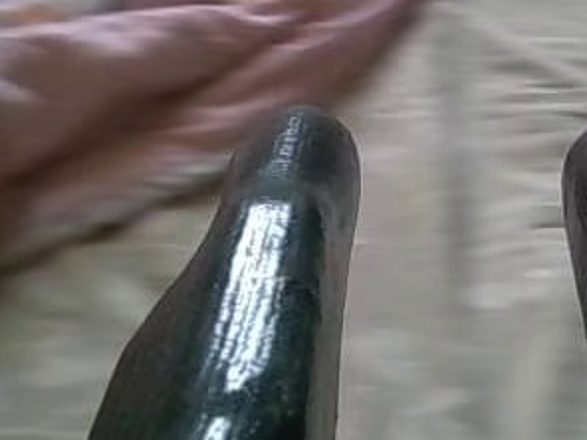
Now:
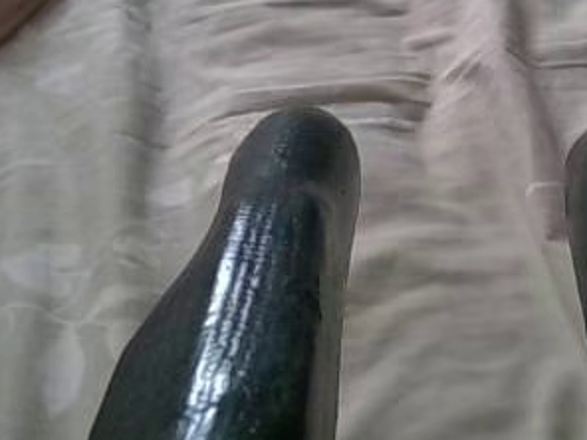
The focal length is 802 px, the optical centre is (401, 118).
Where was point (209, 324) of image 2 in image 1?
on the gripper
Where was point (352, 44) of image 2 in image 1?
out of view
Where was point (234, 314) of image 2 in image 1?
on the gripper
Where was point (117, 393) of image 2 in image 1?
on the gripper
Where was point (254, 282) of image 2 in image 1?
on the gripper
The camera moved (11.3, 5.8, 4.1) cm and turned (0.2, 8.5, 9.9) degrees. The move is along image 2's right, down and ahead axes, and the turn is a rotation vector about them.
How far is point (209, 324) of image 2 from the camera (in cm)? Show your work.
Match in image 1: it moves with the camera, so can't triangulate
Depth ~ 6.1 cm
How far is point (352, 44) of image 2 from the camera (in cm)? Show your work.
Match in image 1: out of view, so can't triangulate
Depth ~ 48.2 cm
